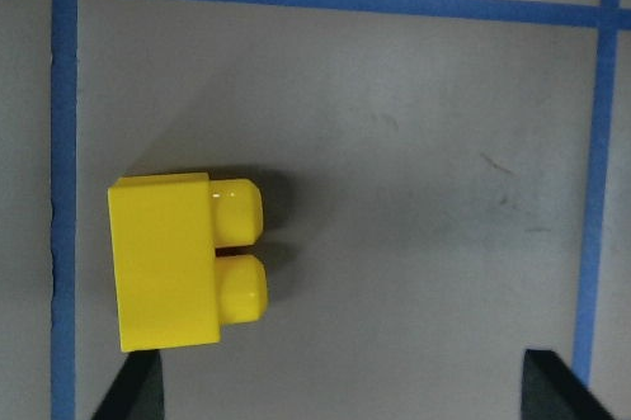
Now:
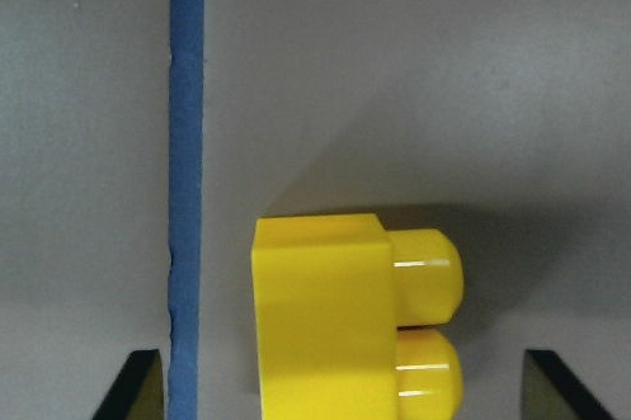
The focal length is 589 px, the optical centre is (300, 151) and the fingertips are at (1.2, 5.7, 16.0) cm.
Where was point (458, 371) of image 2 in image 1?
[264, 280]
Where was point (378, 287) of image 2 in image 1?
[200, 214]
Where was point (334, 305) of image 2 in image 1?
[168, 228]
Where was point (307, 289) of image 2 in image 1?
[149, 217]
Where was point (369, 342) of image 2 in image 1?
[194, 255]
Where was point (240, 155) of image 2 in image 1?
[105, 130]
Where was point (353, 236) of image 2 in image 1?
[183, 180]
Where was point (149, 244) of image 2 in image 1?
[35, 200]
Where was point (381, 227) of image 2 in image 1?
[206, 177]
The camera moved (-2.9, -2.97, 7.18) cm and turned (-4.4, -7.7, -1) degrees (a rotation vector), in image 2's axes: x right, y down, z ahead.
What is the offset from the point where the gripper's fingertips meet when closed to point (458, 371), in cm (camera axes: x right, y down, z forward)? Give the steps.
Match in image 1: (264, 280)
Lens distortion: small
Without the rotation = (264, 280) rotated by (4.4, 7.7, 1) degrees = (341, 233)
Shift in y = 233 - 371 = -138 px
Pixels from centre = 233 - 151 = 82 px
Depth = (focal length * move down - pixels from centre * move ahead) / shift = (589 * (-2.97) - 82 * 7.18) / (-138) = (-1749.33 - 588.76) / (-138) = -2338.09 / (-138) = 16.9 cm
Right of the camera = (x - centre x) * depth / focal length = (458 - 300) * 16.9 / 589 = 4.5 cm
Down from the camera = (y - centre y) * depth / focal length = (371 - 151) * 16.9 / 589 = 6.3 cm
Offset = (right, down, depth) - fingertips = (4.5, 6.3, 16.9) - (1.2, 5.7, 16.0) = (3.3, 0.6, 0.9) cm
Between the fingers? maybe
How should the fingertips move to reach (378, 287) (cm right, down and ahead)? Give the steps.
Match in image 1: (200, 214)
Lens distortion: small
Without the rotation = (200, 214) rotated by (4.4, 7.7, 1) degrees = (280, 167)
Shift in y = 167 - 287 = -120 px
Pixels from centre = 167 - 151 = 16 px
Depth = (focal length * move down - pixels from centre * move ahead) / shift = (589 * (-2.97) - 16 * 7.18) / (-120) = (-1749.33 - 114.88) / (-120) = -1864.21 / (-120) = 15.5 cm
Right of the camera = (x - centre x) * depth / focal length = (378 - 300) * 15.5 / 589 = 2.1 cm
Down from the camera = (y - centre y) * depth / focal length = (287 - 151) * 15.5 / 589 = 3.6 cm
Offset = (right, down, depth) - fingertips = (2.1, 3.6, 15.5) - (1.2, 5.7, 16.0) = (0.9, -2.1, -0.5) cm
Between the fingers? no
